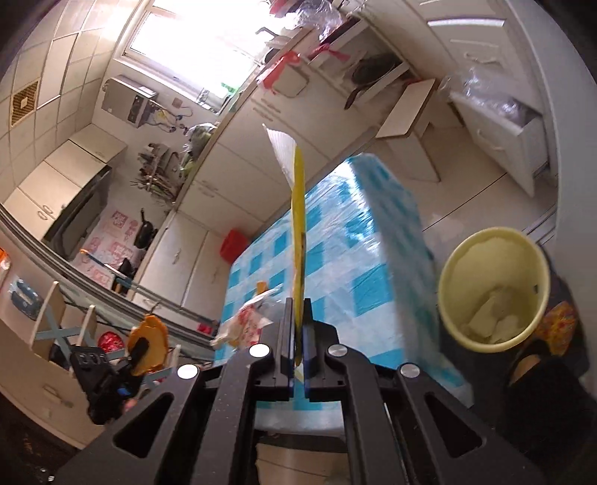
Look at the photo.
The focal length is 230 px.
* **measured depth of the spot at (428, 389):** 54 mm
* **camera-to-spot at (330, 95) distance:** 1061 mm
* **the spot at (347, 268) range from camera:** 331 mm
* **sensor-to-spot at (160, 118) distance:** 1542 mm
